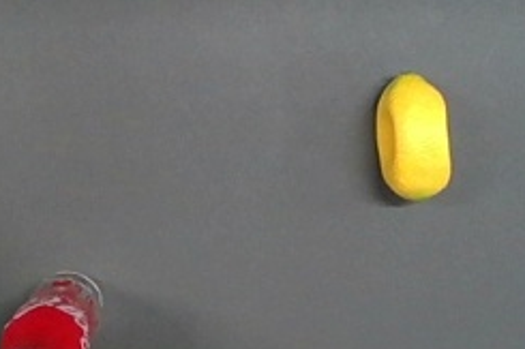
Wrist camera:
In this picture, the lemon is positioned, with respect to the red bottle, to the right.
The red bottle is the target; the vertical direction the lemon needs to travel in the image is down.
